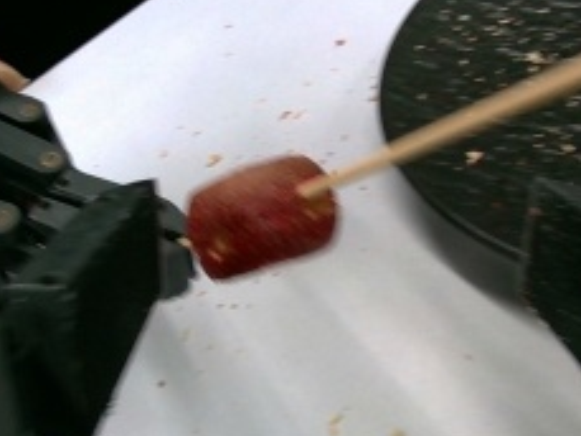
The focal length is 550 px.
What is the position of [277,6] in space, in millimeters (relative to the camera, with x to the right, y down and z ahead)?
(-8, -139, 354)

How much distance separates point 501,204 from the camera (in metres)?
0.156

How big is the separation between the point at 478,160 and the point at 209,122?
17.0cm

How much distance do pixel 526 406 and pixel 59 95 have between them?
1.384 ft

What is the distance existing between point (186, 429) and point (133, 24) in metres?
0.391

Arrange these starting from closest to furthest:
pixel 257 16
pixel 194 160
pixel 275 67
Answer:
pixel 194 160 → pixel 275 67 → pixel 257 16

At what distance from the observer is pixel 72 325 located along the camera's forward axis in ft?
0.221

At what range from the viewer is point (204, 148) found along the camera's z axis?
0.287m

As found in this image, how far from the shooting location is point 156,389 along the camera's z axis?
0.656ft

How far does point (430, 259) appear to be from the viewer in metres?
0.179

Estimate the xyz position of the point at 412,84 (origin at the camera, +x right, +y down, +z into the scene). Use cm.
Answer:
(4.6, -5.1, 20.5)

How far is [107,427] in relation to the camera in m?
0.200

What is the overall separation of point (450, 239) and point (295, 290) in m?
0.057

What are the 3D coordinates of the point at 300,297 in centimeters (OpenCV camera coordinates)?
(0.4, 2.8, 19.5)

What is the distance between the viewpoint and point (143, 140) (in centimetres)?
32.5

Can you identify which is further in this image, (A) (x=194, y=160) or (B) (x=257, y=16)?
(B) (x=257, y=16)

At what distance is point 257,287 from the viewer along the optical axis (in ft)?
0.682

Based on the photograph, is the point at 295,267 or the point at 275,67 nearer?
the point at 295,267

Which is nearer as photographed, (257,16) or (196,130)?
(196,130)

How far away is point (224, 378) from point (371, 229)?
7.2cm

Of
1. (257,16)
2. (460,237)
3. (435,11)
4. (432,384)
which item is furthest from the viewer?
(257,16)

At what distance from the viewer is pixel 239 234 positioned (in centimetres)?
12.1
